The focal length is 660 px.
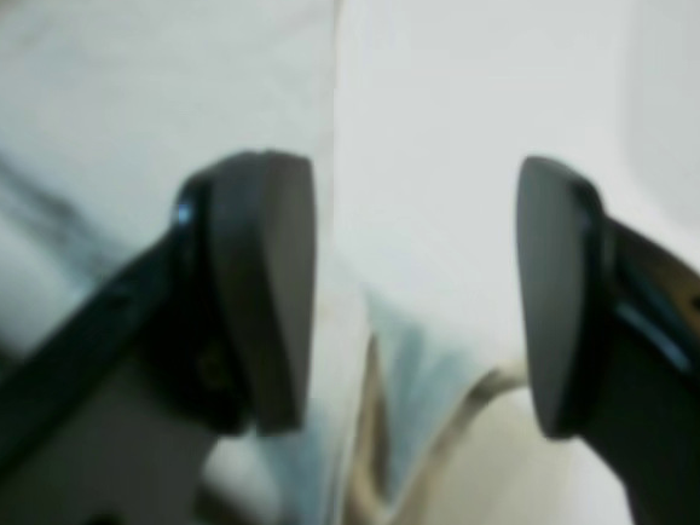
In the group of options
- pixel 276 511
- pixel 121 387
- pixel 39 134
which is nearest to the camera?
pixel 121 387

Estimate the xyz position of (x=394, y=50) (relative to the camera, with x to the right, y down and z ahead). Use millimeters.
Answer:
(19, -85, 262)

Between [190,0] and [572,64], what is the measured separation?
155 millimetres

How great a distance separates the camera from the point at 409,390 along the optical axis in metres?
0.201

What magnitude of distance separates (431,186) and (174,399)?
0.541 feet

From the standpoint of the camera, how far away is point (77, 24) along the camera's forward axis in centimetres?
25.8

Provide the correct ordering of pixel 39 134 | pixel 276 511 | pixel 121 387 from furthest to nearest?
pixel 39 134 > pixel 276 511 > pixel 121 387

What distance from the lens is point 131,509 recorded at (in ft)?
0.266

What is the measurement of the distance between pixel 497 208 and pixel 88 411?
18.8 centimetres

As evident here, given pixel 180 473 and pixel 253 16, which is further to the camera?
pixel 253 16

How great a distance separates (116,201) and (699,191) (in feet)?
0.704

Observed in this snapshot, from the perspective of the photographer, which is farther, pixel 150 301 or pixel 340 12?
pixel 340 12

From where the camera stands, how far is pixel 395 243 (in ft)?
0.754

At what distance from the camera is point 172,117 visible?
24.4 cm

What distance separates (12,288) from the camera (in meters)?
0.210

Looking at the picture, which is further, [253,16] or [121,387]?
[253,16]

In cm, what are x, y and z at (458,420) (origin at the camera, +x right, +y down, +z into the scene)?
(3.5, 5.0, 20.7)

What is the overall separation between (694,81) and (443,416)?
18.5cm

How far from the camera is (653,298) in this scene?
7.9 cm

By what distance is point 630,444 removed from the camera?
0.086 metres

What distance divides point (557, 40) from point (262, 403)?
0.753ft

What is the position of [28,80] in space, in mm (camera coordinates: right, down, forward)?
(-113, -65, 246)

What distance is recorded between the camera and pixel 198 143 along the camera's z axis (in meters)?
0.240
